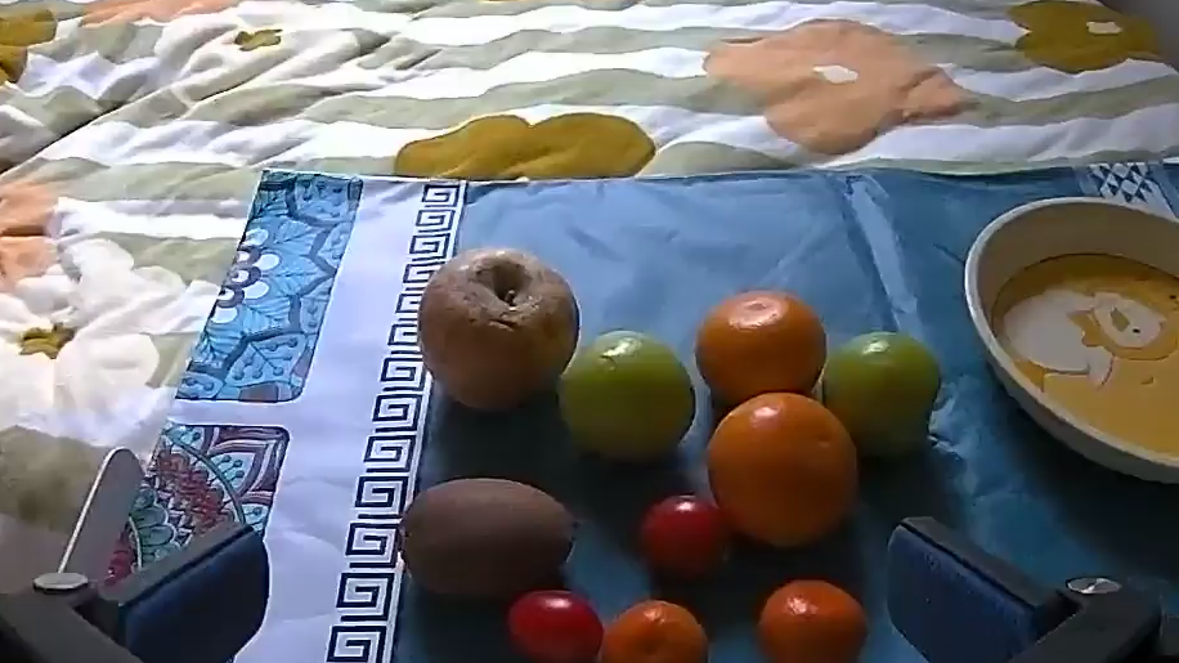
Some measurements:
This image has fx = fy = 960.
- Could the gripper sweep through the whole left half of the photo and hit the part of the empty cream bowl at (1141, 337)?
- No
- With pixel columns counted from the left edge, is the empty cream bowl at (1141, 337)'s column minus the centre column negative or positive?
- Positive
